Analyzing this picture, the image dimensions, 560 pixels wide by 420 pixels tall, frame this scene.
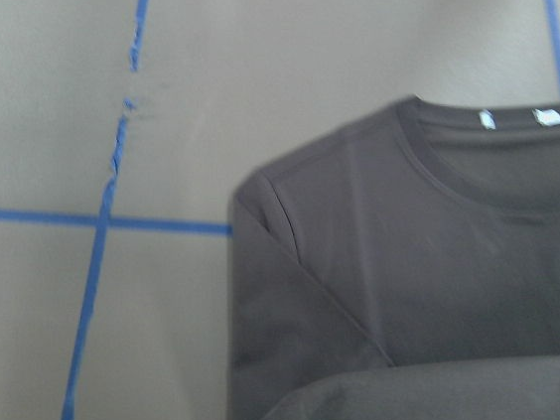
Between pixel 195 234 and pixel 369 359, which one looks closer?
pixel 369 359

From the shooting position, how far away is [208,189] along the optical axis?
1.286 ft

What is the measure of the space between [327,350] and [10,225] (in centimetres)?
27.9

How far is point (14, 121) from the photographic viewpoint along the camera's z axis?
411mm

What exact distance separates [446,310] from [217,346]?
177mm

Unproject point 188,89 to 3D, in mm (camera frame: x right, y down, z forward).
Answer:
(-85, -111, 422)

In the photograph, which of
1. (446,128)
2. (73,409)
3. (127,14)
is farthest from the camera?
(127,14)

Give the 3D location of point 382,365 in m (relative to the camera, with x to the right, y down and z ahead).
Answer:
(0.075, 0.114, 0.342)

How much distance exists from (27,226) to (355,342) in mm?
284

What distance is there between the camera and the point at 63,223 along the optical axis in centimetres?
38.2

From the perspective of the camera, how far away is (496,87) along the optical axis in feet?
1.39

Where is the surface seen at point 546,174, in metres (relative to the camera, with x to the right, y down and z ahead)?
(0.223, -0.030, 0.393)

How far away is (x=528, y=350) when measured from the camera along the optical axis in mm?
350

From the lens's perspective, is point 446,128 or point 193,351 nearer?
point 193,351

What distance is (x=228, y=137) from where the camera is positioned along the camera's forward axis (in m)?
0.41

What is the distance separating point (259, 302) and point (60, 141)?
0.23 meters

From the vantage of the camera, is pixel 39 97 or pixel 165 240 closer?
pixel 165 240

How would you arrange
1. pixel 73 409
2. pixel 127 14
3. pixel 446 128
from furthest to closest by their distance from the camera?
pixel 127 14 > pixel 446 128 > pixel 73 409

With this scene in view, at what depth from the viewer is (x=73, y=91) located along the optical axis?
0.42 metres

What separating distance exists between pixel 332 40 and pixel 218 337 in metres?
0.29

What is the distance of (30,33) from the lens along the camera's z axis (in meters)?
0.44

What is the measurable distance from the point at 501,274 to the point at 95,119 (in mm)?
368

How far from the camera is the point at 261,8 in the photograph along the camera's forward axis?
17.68 inches
